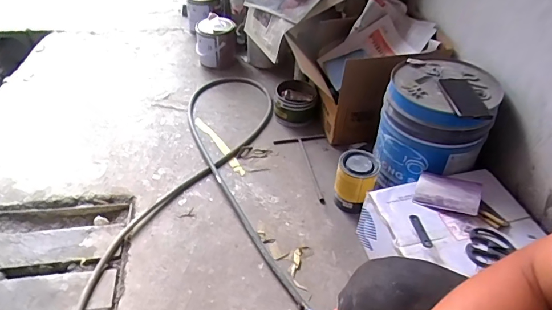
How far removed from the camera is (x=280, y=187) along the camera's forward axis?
120.9cm

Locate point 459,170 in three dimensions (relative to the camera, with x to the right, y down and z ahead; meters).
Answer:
(0.465, 0.040, 1.015)

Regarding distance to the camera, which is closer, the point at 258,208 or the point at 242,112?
the point at 258,208

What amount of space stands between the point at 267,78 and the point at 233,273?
2.946ft

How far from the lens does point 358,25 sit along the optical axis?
1341mm

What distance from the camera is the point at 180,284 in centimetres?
94.3

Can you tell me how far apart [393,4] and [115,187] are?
42.62 inches

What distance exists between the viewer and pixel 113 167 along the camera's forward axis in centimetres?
125.8

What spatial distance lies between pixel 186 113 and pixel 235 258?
0.651 meters

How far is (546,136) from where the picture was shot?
0.886 meters

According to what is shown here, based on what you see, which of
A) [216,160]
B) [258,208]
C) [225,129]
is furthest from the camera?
[225,129]

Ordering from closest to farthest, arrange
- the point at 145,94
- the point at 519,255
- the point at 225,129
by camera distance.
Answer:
1. the point at 519,255
2. the point at 225,129
3. the point at 145,94

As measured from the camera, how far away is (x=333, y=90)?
4.204ft

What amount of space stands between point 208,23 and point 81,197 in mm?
845

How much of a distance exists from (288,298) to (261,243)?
16.4 centimetres

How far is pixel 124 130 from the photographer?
1.385 meters

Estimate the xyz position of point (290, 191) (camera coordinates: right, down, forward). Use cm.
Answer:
(4.3, 11.0, 119.3)

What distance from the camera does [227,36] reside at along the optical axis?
1.667 metres

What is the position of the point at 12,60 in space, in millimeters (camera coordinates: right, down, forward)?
(-1258, -451, 1914)

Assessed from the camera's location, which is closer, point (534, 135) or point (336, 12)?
point (534, 135)

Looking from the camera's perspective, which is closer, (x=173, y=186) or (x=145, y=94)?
(x=173, y=186)

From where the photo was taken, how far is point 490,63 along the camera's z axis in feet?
3.387

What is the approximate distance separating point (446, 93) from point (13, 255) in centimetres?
111.9
